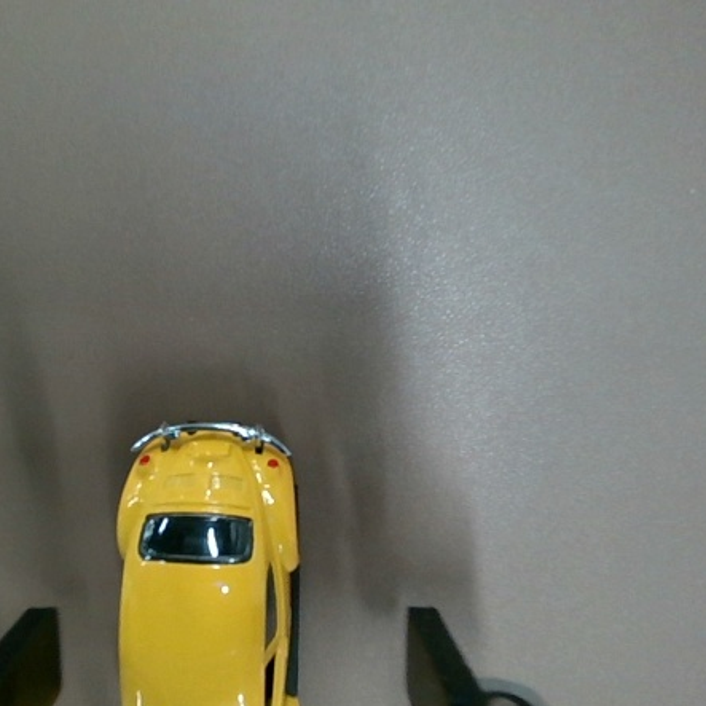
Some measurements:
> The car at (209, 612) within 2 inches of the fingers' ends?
yes
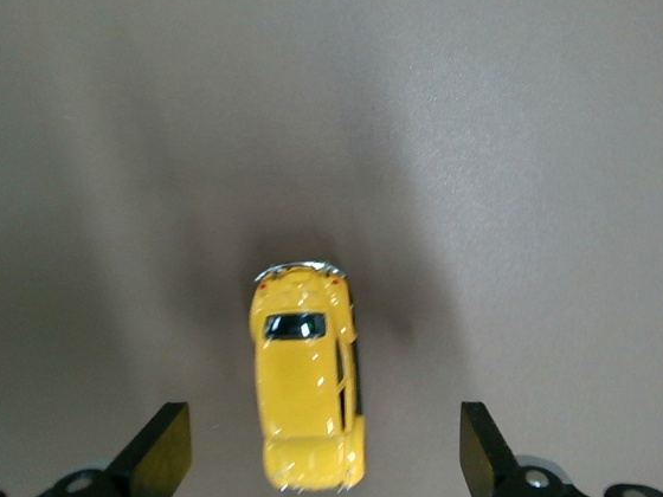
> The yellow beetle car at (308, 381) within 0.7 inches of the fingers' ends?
no
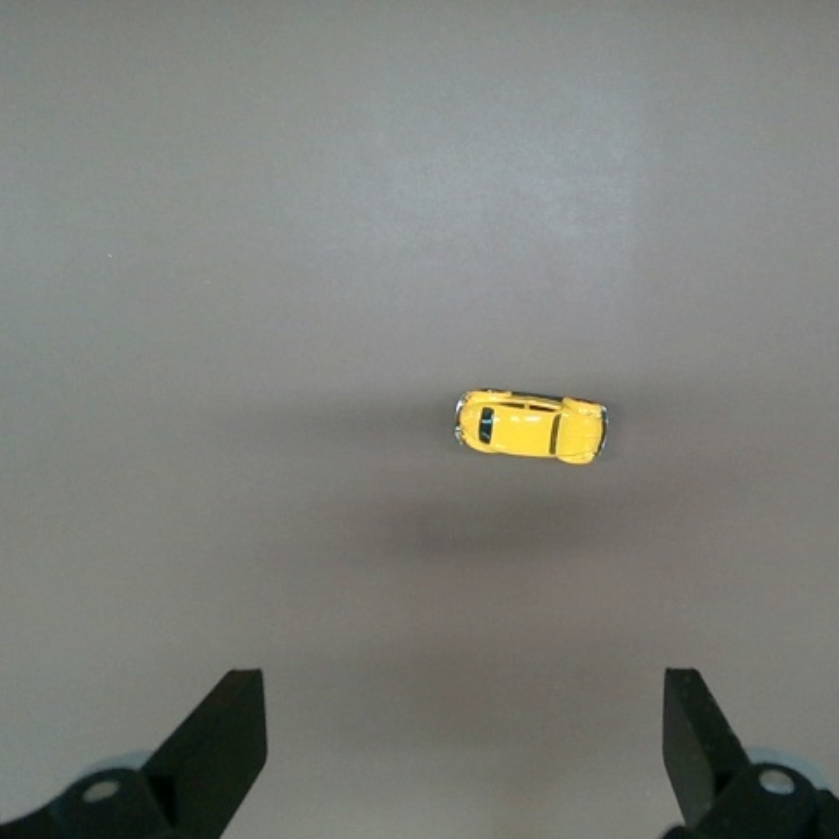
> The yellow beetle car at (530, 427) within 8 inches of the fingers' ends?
no
